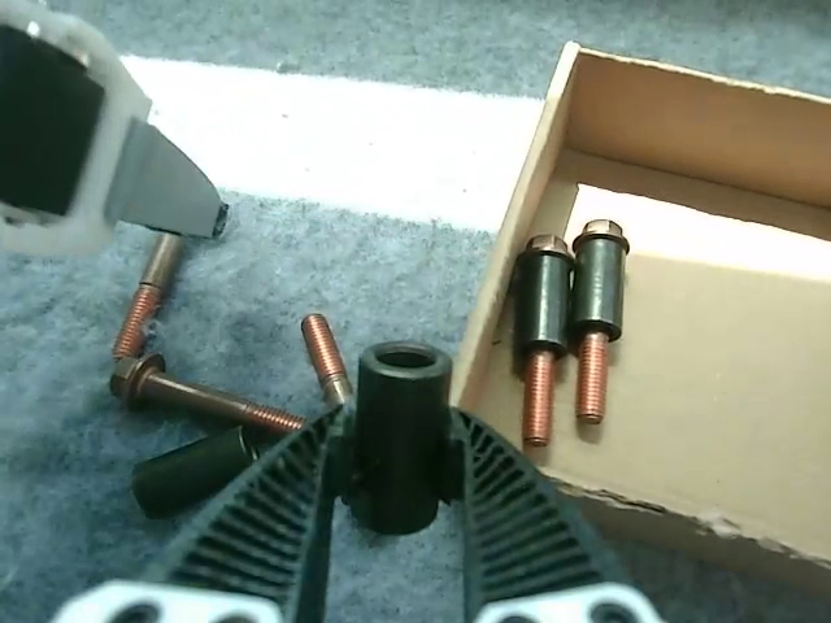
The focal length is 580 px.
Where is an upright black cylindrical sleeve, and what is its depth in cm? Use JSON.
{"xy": [404, 382], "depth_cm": 10.7}
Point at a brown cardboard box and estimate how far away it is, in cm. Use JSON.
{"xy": [505, 249], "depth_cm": 17.0}
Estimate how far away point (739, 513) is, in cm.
18.5
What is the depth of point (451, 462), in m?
0.115
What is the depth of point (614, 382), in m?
0.205
